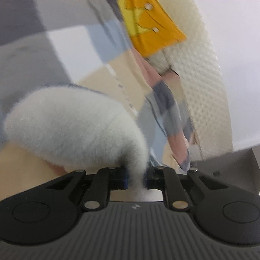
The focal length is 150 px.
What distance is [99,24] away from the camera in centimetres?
52.3

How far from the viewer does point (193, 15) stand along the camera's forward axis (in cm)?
78.2

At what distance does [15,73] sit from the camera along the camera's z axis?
215 mm

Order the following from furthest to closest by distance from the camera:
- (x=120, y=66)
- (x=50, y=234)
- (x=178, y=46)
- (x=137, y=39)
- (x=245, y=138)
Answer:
1. (x=245, y=138)
2. (x=178, y=46)
3. (x=137, y=39)
4. (x=120, y=66)
5. (x=50, y=234)

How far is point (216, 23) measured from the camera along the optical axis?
0.82m

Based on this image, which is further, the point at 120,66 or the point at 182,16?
the point at 182,16

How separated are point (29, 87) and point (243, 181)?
201.0cm

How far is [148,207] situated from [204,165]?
174.6 cm

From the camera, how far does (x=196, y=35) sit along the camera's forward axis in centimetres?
86.6

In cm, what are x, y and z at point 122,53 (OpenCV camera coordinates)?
(-3.6, -35.6, 65.3)

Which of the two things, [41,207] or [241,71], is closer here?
[41,207]

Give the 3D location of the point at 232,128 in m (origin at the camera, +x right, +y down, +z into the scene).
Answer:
(1.041, -0.002, 1.300)

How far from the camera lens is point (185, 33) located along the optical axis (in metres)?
0.88

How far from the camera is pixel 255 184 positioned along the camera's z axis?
45.78 inches

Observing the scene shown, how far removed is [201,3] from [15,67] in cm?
126.9

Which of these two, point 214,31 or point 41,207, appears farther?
point 214,31

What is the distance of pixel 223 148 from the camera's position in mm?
1383

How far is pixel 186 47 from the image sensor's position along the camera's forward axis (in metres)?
0.94

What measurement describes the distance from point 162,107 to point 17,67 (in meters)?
0.79

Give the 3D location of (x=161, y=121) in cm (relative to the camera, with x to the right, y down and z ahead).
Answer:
(18.9, -5.2, 90.7)

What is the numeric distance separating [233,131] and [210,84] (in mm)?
627

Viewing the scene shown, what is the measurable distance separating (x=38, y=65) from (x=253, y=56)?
146.8 centimetres

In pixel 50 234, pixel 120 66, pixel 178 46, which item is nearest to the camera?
pixel 50 234
